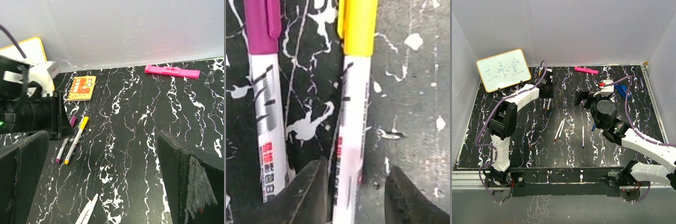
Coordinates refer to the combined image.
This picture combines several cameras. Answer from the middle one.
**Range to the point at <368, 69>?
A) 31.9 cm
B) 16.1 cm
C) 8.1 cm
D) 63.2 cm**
B

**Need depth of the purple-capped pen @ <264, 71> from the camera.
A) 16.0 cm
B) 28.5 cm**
A

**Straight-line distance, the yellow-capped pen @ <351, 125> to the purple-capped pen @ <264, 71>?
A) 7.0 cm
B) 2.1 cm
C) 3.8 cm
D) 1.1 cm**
C

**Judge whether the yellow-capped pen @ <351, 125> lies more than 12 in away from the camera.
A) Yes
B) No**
B

